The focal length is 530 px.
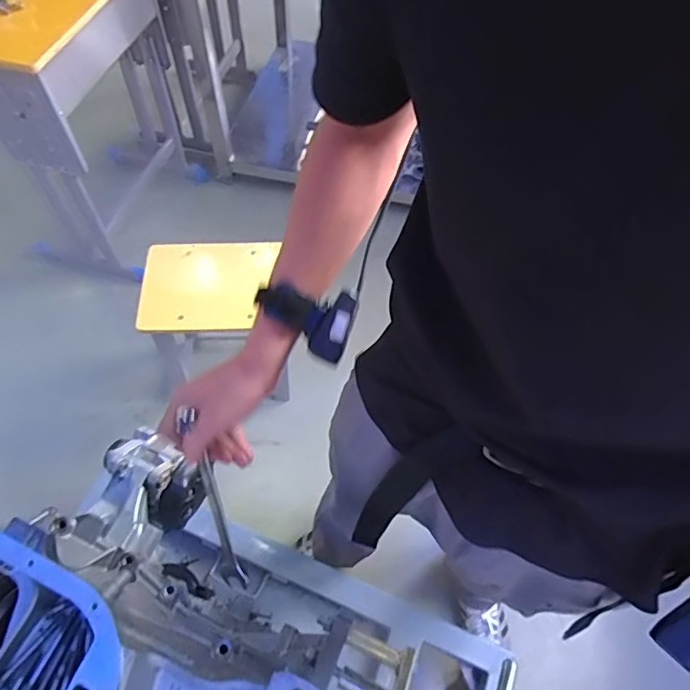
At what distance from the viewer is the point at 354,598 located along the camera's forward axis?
3.556 feet

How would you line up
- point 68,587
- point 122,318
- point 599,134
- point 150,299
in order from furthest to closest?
point 122,318 > point 150,299 > point 68,587 > point 599,134

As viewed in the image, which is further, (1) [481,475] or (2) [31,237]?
(2) [31,237]

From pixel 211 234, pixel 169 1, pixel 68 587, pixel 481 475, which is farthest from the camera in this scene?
pixel 211 234

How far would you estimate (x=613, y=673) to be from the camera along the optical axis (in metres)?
1.13

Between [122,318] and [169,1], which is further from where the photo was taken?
[122,318]

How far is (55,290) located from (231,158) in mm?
737

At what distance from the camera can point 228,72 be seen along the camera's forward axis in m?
1.96

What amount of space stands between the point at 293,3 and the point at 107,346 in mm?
1440

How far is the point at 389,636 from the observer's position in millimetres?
1030

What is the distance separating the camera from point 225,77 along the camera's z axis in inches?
76.22

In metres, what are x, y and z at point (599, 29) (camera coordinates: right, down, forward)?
(0.137, -0.171, 0.291)

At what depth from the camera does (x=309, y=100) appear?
2130 mm

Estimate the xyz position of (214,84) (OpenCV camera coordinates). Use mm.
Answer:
(-472, -931, 1869)

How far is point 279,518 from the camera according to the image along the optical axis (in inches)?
49.56

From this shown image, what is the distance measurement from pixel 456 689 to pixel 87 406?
1.15 meters

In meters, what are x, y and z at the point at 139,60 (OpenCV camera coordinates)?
(-0.588, -0.812, 1.481)

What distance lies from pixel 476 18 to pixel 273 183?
1.67m

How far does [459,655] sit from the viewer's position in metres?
1.04

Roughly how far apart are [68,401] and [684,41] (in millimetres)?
1549

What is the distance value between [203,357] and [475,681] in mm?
1016

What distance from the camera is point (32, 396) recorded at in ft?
4.85
